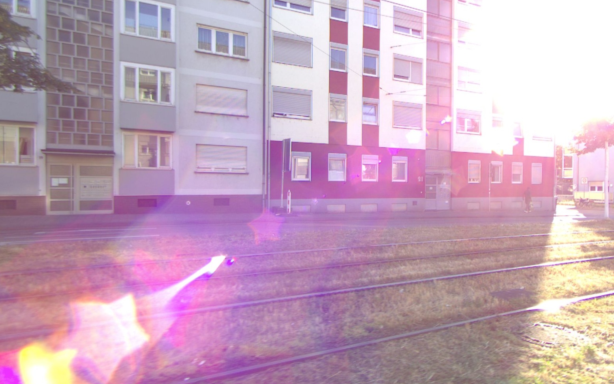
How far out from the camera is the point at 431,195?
24.8 meters

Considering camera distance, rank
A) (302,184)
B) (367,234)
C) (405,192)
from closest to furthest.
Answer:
(367,234) < (302,184) < (405,192)

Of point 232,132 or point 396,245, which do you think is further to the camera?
point 232,132

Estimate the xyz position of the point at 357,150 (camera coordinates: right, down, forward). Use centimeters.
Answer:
(293, -231, 2235)

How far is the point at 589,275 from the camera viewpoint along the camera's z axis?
5.67m

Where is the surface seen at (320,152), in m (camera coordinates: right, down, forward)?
(0.75, -2.09, 21.49)

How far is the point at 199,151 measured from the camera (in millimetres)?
19045

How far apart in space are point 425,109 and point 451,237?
64.0 ft

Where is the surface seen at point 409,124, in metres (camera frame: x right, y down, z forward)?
(6.44, -4.07, 23.82)

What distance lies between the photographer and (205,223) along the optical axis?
47.9 feet

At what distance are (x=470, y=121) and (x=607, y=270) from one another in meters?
21.5

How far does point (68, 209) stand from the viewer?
1690 centimetres

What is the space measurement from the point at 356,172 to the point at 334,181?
5.09ft

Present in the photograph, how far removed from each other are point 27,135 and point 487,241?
60.3 feet

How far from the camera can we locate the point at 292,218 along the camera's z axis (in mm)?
17084

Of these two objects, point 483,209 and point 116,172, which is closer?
point 116,172

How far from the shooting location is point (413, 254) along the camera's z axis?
7.45m

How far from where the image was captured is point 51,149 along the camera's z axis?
16197 millimetres

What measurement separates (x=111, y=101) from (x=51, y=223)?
568 centimetres

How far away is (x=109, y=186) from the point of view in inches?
689

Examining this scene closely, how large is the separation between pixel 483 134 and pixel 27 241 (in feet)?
84.2

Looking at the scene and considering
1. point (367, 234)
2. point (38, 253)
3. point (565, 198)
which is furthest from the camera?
point (565, 198)
